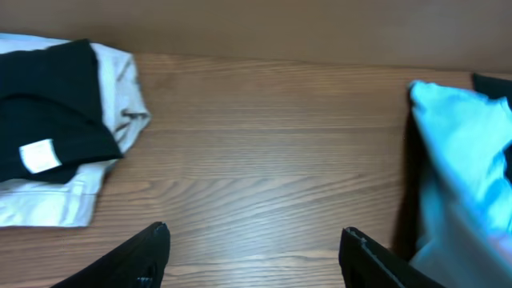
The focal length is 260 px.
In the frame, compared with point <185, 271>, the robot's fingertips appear higher.
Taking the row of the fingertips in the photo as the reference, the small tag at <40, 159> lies above it.
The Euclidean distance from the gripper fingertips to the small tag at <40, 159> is 0.296 m.
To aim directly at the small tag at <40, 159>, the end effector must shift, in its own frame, down.
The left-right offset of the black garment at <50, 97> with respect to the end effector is 0.240 m left.
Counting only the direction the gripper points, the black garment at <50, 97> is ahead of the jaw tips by 0.222 m.
